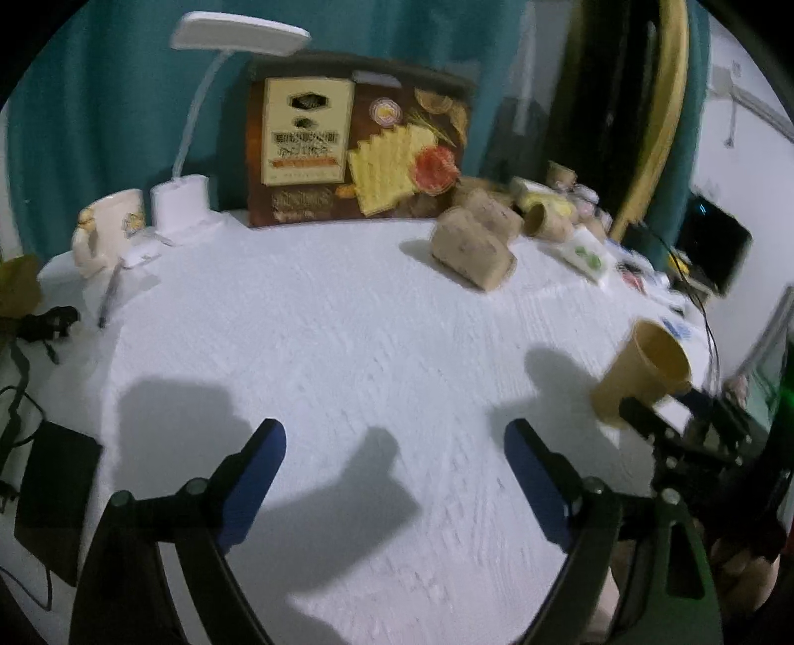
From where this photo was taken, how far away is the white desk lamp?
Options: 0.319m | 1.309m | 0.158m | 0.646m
0.319m
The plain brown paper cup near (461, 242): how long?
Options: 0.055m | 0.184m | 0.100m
0.100m
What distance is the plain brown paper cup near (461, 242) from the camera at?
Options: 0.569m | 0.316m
0.316m
